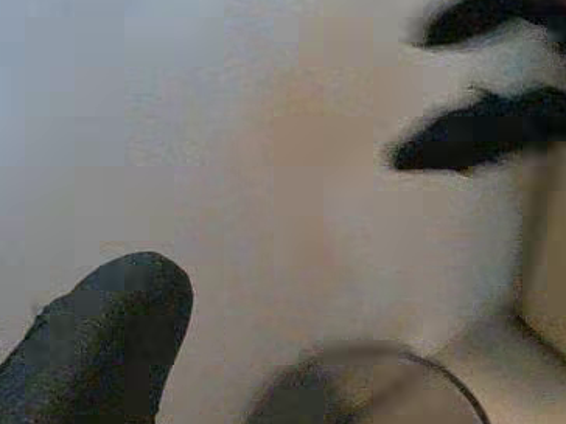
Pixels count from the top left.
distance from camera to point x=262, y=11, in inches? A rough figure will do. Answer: Close to 18 inches.
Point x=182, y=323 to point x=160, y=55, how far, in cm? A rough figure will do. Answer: Around 35 centimetres, point to point.
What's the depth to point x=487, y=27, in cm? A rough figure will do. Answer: Approximately 26 centimetres.
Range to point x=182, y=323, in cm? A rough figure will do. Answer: Roughly 10 centimetres.
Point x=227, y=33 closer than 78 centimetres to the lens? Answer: yes
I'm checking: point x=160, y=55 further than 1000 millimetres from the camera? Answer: no
